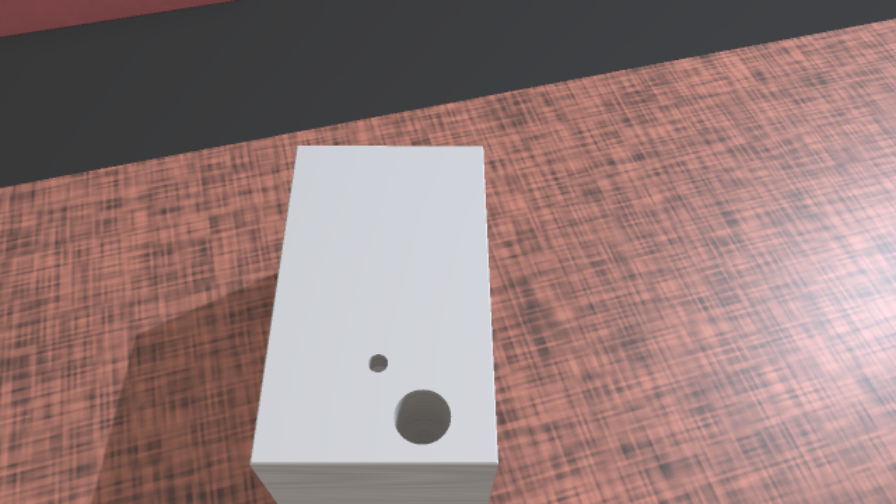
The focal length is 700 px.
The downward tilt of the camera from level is 56 degrees.
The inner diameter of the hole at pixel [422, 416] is 0.018 m.
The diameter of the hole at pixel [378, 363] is 0.007 m.
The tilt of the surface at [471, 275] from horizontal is 0 degrees.
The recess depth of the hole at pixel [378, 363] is 0.009 m.
